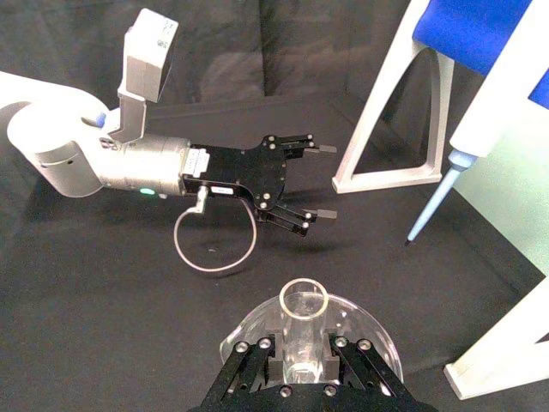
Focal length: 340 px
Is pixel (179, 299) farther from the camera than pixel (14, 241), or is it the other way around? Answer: pixel (14, 241)
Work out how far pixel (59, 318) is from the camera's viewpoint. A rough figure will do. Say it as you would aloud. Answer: three hundred twenty-nine millimetres
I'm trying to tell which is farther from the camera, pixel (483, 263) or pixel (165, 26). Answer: pixel (483, 263)
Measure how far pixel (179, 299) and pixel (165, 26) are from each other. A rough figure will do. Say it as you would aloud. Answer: two hundred fifty-one millimetres
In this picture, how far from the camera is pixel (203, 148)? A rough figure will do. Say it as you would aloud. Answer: three hundred thirty-four millimetres
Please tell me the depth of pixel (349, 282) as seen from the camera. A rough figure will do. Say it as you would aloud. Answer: three hundred sixty-eight millimetres
